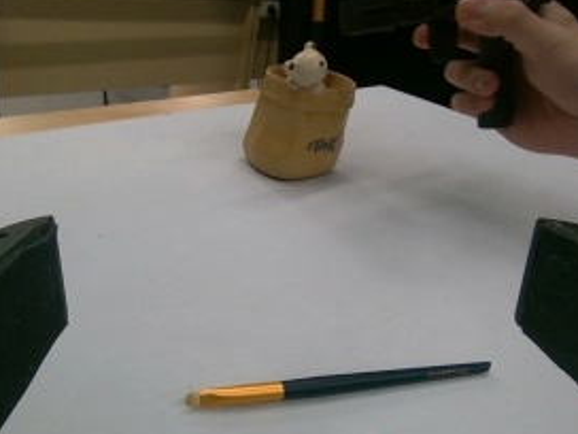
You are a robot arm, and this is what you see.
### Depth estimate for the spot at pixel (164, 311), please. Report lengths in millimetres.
~227 millimetres

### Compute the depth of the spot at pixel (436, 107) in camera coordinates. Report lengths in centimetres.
~66.9 centimetres

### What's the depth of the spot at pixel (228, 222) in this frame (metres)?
~0.313 metres

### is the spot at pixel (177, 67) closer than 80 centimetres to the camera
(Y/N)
N

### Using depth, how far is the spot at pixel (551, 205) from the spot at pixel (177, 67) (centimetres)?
~163.4 centimetres

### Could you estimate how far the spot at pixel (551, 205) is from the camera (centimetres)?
~43.9 centimetres

